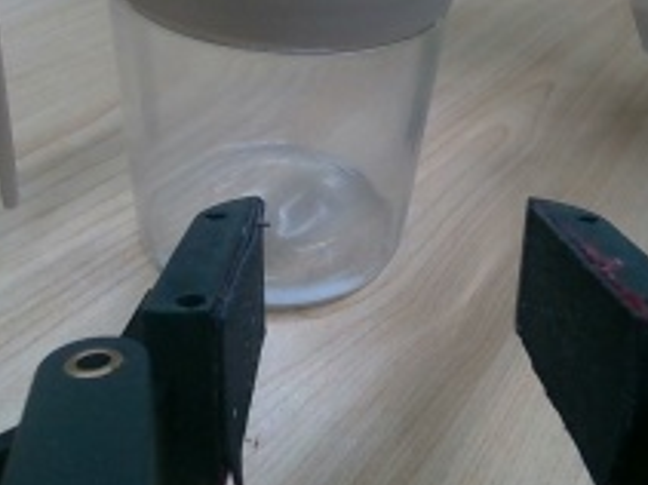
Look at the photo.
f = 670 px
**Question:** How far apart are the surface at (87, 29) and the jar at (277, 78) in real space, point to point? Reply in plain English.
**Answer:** They're about 7.5 inches apart.

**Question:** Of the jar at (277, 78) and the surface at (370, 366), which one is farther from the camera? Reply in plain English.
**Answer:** The surface at (370, 366) lies farther out.

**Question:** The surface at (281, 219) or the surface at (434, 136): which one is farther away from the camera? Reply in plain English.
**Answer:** That's the surface at (434, 136).

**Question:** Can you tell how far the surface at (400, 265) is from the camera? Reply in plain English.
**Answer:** 7.6 inches from the camera.

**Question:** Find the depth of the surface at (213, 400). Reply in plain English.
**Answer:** I'd estimate 3.0 inches.

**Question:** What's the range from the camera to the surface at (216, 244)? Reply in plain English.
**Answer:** Its depth is about 3.5 inches.

